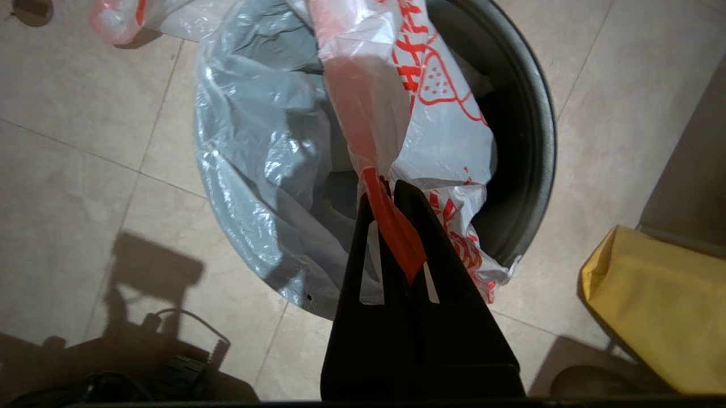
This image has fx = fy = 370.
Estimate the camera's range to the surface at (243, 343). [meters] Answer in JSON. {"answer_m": 0.649}
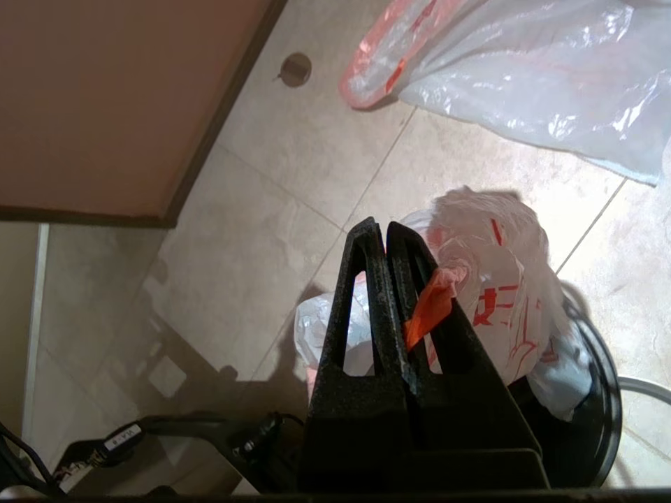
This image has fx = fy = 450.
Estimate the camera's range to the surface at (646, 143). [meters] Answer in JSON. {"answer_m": 0.548}
